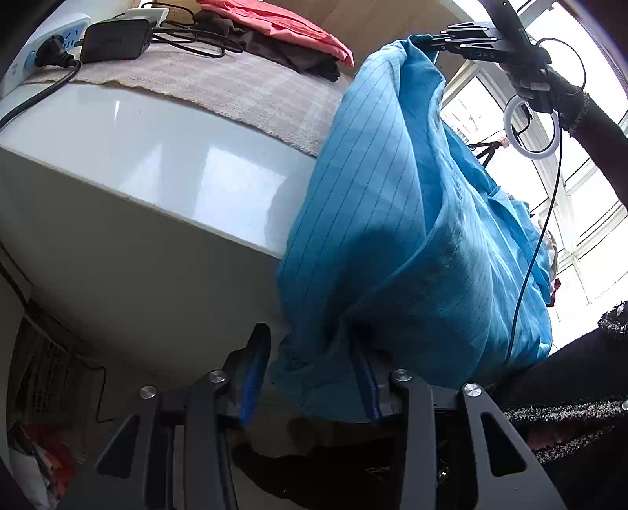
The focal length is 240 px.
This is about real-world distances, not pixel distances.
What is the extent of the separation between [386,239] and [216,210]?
0.204ft

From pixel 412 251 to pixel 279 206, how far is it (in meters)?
0.056

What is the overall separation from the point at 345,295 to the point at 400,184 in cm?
4.8

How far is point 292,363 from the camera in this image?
0.113m

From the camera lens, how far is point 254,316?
114 millimetres

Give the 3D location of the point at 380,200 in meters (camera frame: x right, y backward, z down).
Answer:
(0.025, -0.083, -0.023)

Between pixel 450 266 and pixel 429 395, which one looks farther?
pixel 450 266

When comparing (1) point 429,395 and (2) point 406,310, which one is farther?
(2) point 406,310

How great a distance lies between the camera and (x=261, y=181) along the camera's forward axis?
100 mm

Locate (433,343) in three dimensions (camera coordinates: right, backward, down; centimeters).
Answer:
(5.8, -10.0, 3.7)

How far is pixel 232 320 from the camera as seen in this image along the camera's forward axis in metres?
0.117

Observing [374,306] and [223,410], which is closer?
[223,410]

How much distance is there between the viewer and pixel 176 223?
0.073 meters

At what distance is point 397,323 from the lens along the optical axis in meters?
0.095

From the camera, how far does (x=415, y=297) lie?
8.6 centimetres

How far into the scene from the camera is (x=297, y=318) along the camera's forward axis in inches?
3.64

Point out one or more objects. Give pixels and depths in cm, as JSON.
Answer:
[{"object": "white table", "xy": [156, 168], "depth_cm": 7.5}]
